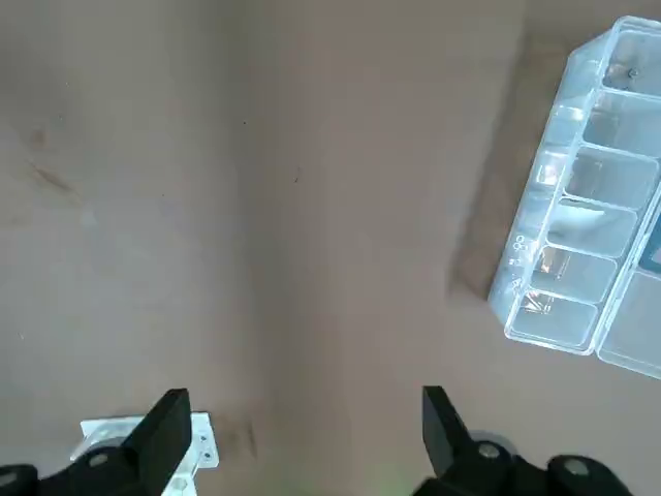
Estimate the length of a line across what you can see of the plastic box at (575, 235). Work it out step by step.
Actual span ~ 35.6 cm
Opposite edges: (575, 51), (575, 352)
Apparent span = 352 - 51 = 301 px
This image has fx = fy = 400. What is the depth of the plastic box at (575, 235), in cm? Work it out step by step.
Distance from the camera = focal length * actual span / apparent span = 400 * 35.6 / 301 = 47.3 cm
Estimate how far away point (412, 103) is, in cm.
50.8
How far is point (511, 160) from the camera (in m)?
0.517
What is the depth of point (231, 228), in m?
0.564
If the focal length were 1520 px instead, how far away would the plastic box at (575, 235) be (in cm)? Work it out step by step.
Distance from the camera = focal length * actual span / apparent span = 1520 * 35.6 / 301 = 179.8 cm
